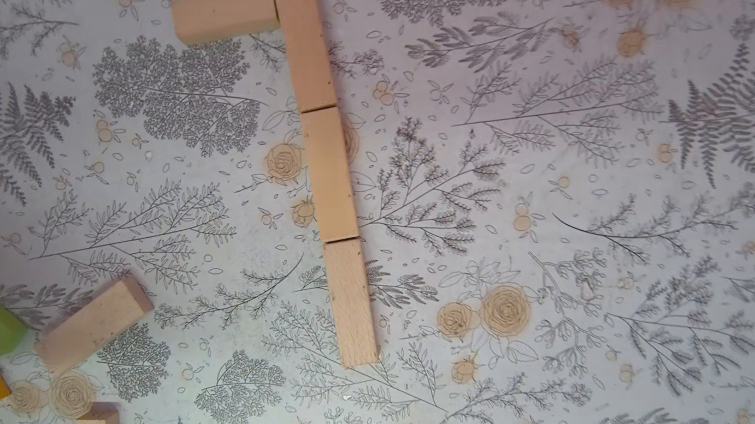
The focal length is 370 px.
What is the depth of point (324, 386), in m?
0.30
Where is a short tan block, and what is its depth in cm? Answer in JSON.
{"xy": [238, 10], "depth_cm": 26.7}
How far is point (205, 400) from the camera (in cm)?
30.6
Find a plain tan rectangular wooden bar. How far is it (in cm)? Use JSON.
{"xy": [122, 304], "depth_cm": 28.6}
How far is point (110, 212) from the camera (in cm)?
29.5
